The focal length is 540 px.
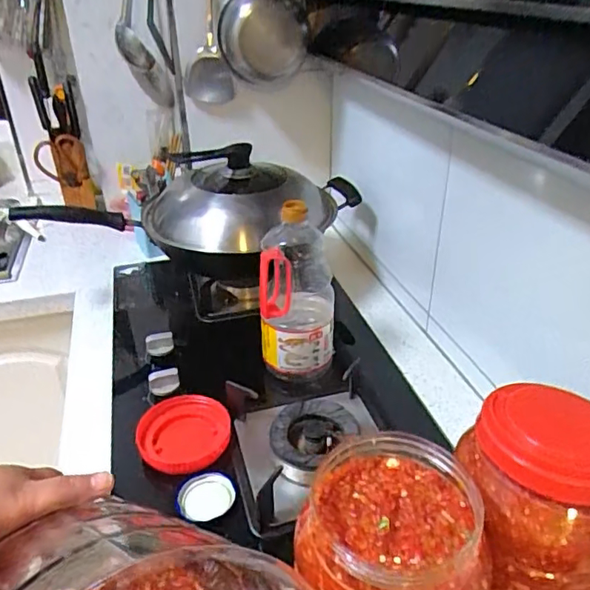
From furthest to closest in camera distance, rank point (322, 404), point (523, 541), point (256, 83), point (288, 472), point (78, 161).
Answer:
1. point (78, 161)
2. point (256, 83)
3. point (322, 404)
4. point (288, 472)
5. point (523, 541)

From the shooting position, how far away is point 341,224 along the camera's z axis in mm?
1125

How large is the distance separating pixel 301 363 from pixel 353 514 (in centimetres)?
39.1

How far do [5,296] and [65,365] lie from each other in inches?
7.37

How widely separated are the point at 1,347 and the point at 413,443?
97.1 cm

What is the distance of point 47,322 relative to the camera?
3.538 feet

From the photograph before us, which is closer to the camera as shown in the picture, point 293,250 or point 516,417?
point 516,417

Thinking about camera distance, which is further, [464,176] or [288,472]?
[464,176]

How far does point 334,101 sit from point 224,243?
37.3cm

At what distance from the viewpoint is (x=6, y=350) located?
3.597 feet

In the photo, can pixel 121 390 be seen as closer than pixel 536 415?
No

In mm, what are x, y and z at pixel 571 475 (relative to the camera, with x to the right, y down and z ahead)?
(184, 120, 359)

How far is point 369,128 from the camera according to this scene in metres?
0.927

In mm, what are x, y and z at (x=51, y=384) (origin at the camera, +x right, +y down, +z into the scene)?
(-514, 188, 1142)

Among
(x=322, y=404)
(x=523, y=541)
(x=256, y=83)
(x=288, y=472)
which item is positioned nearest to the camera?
(x=523, y=541)

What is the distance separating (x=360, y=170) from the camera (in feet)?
3.638

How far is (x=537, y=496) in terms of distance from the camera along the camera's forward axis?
371 millimetres

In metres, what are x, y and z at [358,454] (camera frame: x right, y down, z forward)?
(0.048, 0.122, 0.413)

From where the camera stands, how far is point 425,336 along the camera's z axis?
0.860 metres

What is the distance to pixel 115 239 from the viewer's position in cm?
121.2

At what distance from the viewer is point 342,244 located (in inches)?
45.78

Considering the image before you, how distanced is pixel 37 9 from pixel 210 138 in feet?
1.611

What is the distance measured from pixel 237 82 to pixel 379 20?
35.4 cm
